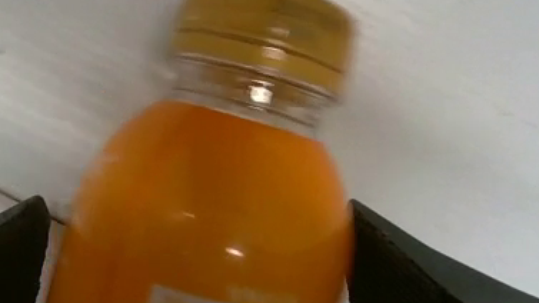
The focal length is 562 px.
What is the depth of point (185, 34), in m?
0.121
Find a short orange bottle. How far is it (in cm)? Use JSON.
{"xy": [205, 272], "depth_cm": 10.0}
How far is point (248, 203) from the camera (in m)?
0.104
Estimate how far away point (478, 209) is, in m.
0.158
